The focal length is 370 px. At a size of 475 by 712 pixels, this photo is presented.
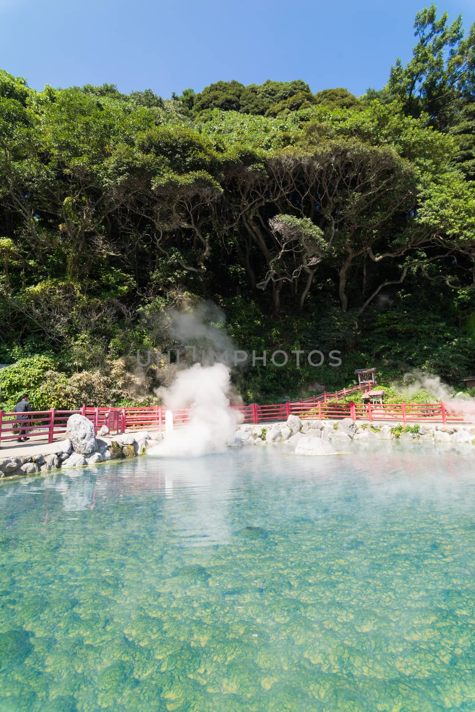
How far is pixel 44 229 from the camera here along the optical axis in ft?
54.6

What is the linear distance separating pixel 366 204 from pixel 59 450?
55.2 feet

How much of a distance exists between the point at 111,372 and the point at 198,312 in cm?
455

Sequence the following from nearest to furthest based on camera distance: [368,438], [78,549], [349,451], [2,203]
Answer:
[78,549] → [349,451] → [368,438] → [2,203]

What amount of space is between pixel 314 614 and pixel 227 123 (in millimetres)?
21731

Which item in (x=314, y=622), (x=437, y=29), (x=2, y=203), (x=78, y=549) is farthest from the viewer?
(x=437, y=29)

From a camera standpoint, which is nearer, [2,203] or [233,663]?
[233,663]

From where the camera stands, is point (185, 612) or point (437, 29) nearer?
point (185, 612)

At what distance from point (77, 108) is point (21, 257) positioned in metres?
6.81

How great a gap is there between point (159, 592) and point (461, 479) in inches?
252

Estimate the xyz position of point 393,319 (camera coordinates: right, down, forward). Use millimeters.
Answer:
(8657, -2013, 20531)

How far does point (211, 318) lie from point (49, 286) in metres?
6.94

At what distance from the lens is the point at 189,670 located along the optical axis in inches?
95.7

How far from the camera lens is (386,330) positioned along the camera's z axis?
67.6ft

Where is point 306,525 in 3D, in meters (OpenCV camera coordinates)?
(0.91, 2.24, 4.88)

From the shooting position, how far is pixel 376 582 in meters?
3.46

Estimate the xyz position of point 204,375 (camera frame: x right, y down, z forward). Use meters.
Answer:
(-1.43, 0.85, 16.19)

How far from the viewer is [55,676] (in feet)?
7.85

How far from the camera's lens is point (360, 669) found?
2.40 m

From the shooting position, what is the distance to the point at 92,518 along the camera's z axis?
5.32 meters

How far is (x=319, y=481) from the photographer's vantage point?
725cm

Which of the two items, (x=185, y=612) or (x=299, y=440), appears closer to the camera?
(x=185, y=612)

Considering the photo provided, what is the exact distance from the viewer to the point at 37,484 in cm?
750
